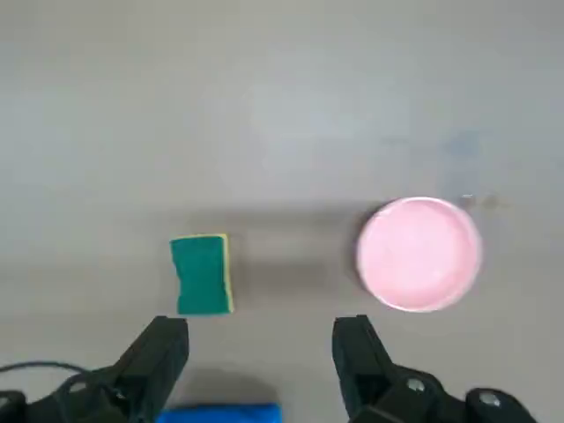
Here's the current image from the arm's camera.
Work out how far pixel (x=41, y=316) is from the camera's viewpoint. A rough figure will do. Spell it out.

Forty-eight centimetres.

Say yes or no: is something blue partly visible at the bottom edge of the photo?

Yes

I want to know how far the sponge at (x=201, y=274) is from the camera. A rough figure will do. Spell it out.

Forty-three centimetres.

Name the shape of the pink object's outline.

Round

If I'm looking through this camera, how far away is pixel (x=223, y=176)? A rough figure will do. Spell it out.

Forty-four centimetres.

Say the depth of pixel (x=383, y=197). A rough figure will do. Spell it out.

Forty-four centimetres.

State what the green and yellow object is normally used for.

Scrubbing and cleaning dishes

